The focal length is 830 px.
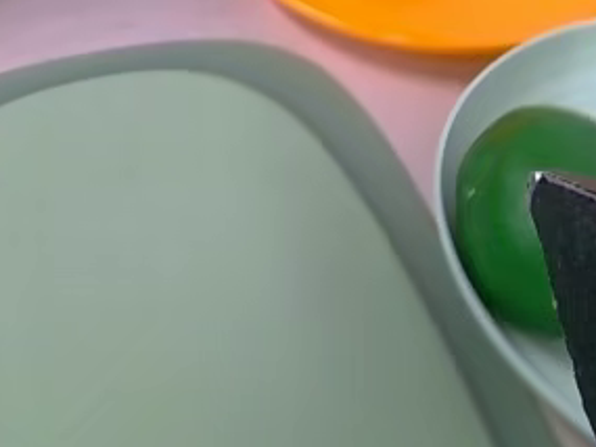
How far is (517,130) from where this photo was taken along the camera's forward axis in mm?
258

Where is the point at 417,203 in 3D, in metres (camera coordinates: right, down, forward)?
(0.040, -0.007, 0.290)

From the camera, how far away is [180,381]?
0.248 meters

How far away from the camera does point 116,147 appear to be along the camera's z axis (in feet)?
0.977

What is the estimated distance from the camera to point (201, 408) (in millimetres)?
243

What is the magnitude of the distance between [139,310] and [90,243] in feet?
0.102

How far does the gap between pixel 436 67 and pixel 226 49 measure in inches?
3.29

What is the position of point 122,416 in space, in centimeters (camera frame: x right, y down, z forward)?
(-5.1, 5.6, 24.0)

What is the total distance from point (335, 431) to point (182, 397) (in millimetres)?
45

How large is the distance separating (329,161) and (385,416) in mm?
95

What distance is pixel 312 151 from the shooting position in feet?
0.988

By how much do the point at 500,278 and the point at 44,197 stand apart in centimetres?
15.2

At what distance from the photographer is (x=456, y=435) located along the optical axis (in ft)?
0.797

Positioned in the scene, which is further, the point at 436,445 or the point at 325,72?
the point at 325,72

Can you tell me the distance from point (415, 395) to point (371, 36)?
14.4 centimetres

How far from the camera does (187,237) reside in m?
0.277

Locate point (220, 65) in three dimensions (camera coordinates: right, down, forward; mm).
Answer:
(-31, -64, 328)

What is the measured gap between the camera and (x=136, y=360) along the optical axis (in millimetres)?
251

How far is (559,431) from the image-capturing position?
24.7 centimetres

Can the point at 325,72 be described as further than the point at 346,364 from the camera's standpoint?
Yes
